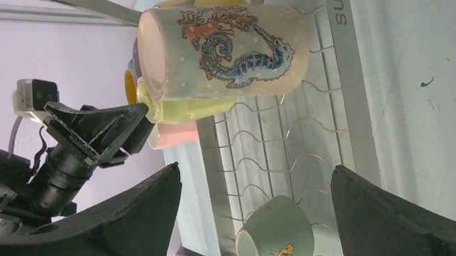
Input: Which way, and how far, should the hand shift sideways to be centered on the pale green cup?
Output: Right 1.8 centimeters.
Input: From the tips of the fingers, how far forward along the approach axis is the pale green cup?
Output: 2.9 centimeters.
